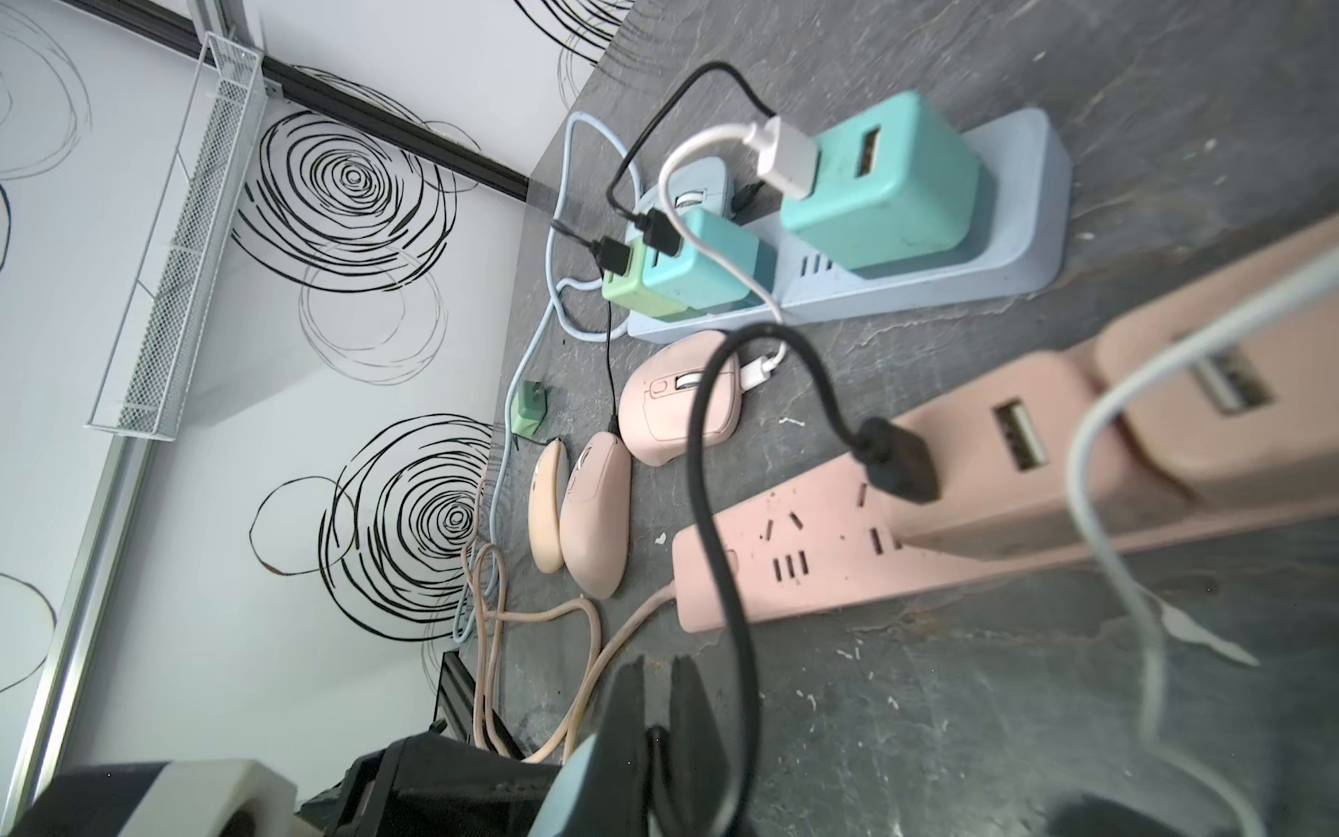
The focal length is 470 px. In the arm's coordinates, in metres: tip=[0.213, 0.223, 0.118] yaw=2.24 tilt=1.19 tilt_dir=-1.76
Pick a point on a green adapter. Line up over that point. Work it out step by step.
Green adapter: pixel (890, 204)
Where the gripper would land: (953, 650)
Offset right in the image ~ 0.039 m (measured parallel to the ground, though from here the point appears left of the landing spot)
Offset up in the image ~ 0.102 m
Image right, in the arm's axes = (cos(yaw), sin(yaw)) = (cos(2.24), sin(2.24)) = (-0.620, 0.784)
Image up, in the arm's axes = (-sin(yaw), cos(yaw)) = (-0.784, -0.620)
Move = offset right * image right + offset up * image up = 0.039 * (-0.620, 0.784) + 0.102 * (-0.784, -0.620) = (-0.104, -0.033) m
New position = tip + move = (0.213, 0.223) + (-0.104, -0.033) = (0.109, 0.190) m
Length of the move = sqrt((-0.104)**2 + (-0.033)**2) = 0.109 m
Lined up already (within 0.02 m)? 0.109 >= 0.02, so no
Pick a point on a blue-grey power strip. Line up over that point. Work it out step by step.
Blue-grey power strip: pixel (1006, 263)
Where the gripper would land: (953, 650)
Offset right in the image ~ 0.046 m
Offset up in the image ~ 0.098 m
Image right, in the arm's axes = (cos(yaw), sin(yaw)) = (cos(2.24), sin(2.24)) = (-0.620, 0.784)
Image up, in the arm's axes = (-sin(yaw), cos(yaw)) = (-0.784, -0.620)
Move = offset right * image right + offset up * image up = 0.046 * (-0.620, 0.784) + 0.098 * (-0.784, -0.620) = (-0.105, -0.025) m
New position = tip + move = (0.213, 0.223) + (-0.105, -0.025) = (0.108, 0.198) m
Length of the move = sqrt((-0.105)**2 + (-0.025)**2) = 0.108 m
Lined up already (within 0.02 m)? 0.108 >= 0.02, so no
